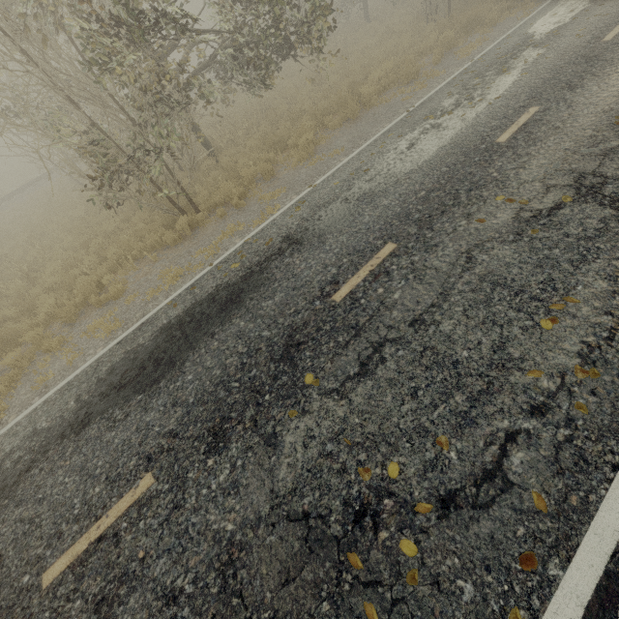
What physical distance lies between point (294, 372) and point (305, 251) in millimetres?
2760

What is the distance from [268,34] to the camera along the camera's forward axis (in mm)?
9453

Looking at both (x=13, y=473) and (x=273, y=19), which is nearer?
(x=13, y=473)

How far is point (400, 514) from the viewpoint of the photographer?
2895 millimetres

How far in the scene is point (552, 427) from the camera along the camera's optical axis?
2963 mm

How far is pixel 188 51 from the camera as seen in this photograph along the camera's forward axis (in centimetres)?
724

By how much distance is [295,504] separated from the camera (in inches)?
127

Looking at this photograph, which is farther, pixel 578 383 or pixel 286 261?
pixel 286 261

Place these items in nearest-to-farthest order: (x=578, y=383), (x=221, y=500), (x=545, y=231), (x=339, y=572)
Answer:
(x=339, y=572) → (x=578, y=383) → (x=221, y=500) → (x=545, y=231)

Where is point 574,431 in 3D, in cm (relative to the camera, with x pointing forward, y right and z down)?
(289, 247, 114)

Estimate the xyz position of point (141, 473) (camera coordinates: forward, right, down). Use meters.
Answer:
(4.06, -2.20, 2.15)

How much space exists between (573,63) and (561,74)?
0.64 metres

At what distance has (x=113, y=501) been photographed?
12.9 ft

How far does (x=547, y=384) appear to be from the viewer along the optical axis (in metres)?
3.20

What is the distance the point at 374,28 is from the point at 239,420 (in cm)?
2485

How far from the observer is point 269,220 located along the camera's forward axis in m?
7.82

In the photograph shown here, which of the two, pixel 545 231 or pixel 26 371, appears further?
pixel 26 371

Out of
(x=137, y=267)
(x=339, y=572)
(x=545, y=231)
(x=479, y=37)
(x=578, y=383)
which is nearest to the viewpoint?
(x=339, y=572)

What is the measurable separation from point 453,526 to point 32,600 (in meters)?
4.63

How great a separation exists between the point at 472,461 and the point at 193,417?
3.49m

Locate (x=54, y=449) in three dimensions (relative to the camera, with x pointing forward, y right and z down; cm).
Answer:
(495, -408, 224)

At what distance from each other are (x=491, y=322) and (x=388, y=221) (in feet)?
9.25

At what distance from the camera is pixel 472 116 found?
24.6 feet
